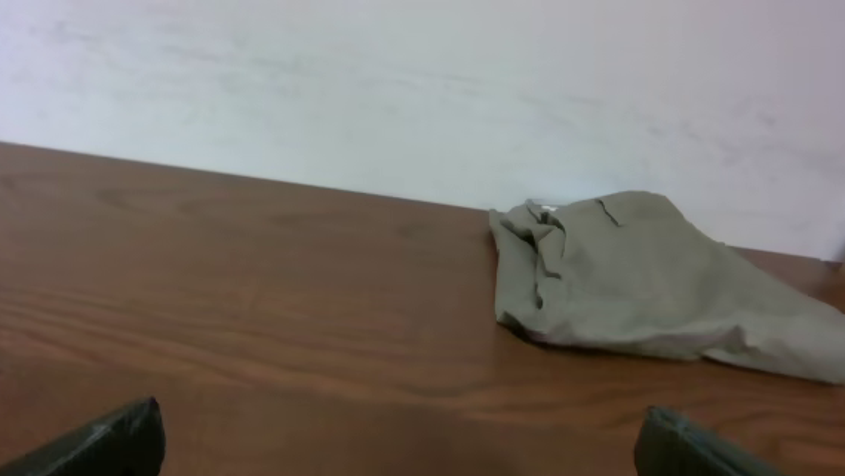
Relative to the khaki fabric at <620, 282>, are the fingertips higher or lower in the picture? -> The fingertips are lower in the picture.
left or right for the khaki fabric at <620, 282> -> To line up with the khaki fabric at <620, 282>, the gripper must shift right.
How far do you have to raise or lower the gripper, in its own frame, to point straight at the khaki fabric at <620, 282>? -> The up/down move of the end effector in its own frame that lines it up with the khaki fabric at <620, 282> is 0.12m down.
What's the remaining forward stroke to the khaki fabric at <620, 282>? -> Counting only the direction the gripper points, the khaki fabric at <620, 282> is ahead of the jaw tips by 0.31m.
